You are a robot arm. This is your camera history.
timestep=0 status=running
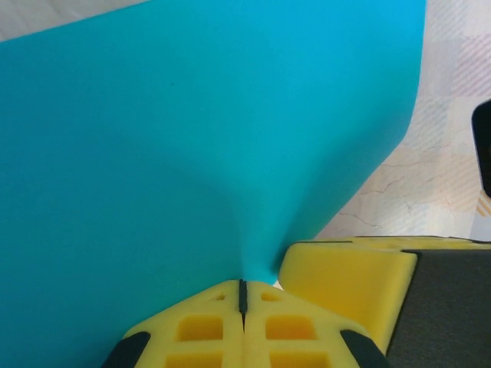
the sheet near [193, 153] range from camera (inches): 3
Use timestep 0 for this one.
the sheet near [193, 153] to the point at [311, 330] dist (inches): 2
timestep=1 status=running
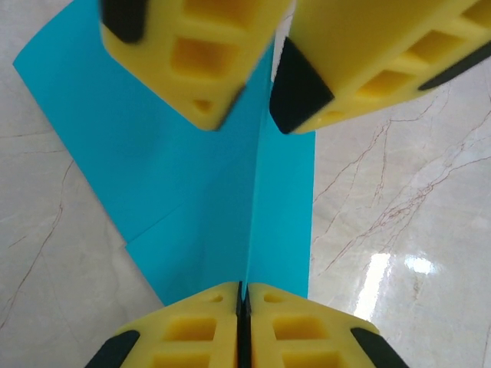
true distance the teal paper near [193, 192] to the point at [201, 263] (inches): 1
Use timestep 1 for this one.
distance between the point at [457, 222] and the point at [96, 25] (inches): 8
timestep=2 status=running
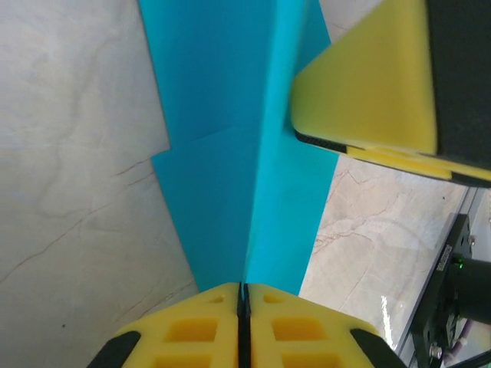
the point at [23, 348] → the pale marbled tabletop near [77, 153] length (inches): 2
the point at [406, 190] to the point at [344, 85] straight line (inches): 8
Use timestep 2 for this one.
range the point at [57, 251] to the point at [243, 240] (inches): 2
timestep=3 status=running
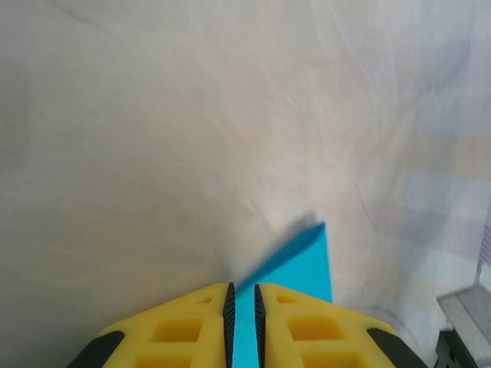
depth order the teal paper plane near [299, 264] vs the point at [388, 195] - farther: point at [388, 195]
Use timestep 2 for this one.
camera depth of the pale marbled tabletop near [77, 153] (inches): 3
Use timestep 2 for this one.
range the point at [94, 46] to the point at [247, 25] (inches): 2
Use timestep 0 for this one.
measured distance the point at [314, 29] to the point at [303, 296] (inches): 4
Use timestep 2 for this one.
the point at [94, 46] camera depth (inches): 3
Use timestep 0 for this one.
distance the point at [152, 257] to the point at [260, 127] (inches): 2
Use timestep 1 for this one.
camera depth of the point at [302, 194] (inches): 5
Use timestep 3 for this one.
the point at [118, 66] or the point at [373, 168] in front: point at [118, 66]
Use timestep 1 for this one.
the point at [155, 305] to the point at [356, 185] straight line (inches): 4
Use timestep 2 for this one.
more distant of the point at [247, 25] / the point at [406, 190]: point at [406, 190]
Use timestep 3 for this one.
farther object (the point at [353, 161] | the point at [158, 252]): point at [353, 161]
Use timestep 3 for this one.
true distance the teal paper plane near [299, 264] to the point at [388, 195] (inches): 4
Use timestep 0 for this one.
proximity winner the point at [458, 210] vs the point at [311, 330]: point at [311, 330]
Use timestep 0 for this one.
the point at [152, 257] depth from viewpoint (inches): 3
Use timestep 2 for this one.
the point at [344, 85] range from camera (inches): 3
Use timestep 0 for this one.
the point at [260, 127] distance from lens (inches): 4
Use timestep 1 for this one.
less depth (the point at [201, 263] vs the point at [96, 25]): point at [201, 263]
